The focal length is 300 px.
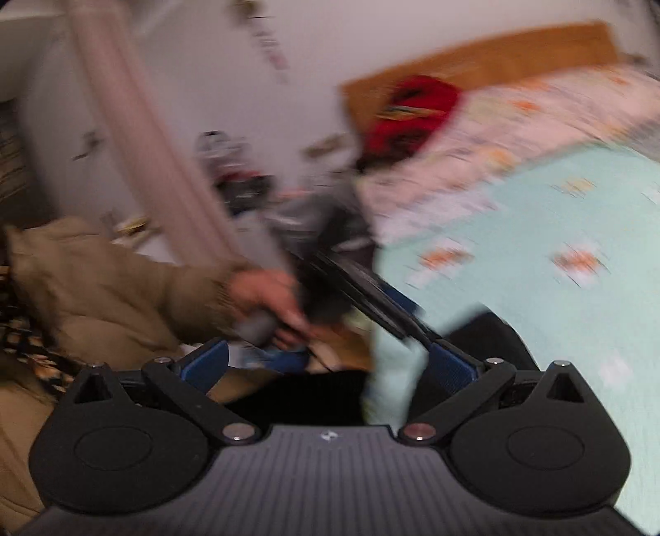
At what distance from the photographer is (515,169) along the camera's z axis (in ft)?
2.782

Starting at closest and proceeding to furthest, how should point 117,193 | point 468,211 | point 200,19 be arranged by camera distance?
point 468,211 < point 200,19 < point 117,193

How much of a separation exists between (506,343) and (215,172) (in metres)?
1.716

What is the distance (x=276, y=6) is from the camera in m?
1.195

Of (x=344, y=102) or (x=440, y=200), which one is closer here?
(x=440, y=200)

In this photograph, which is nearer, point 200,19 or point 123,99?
point 123,99

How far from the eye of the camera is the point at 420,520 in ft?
0.108

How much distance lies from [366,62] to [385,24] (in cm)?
25.3

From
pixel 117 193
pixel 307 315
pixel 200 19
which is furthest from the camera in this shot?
pixel 117 193

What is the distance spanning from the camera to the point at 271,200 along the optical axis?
5.449 ft

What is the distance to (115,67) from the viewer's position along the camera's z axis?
32.48 inches

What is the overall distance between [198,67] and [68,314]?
1713 mm

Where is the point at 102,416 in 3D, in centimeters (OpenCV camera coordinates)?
(-5.2, 3.4, 5.0)

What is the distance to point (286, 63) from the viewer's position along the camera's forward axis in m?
1.365

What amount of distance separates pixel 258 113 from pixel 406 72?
82.1cm

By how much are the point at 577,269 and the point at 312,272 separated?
0.465m

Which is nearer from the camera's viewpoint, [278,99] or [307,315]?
[307,315]

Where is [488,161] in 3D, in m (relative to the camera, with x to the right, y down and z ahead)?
(0.536, -0.366, 0.900)

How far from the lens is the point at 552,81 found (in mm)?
903

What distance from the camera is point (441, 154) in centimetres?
98.5

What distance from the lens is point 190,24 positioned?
1244 mm

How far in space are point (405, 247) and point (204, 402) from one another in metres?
0.747

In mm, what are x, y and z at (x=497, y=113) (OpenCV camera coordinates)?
(641, -597, 942)
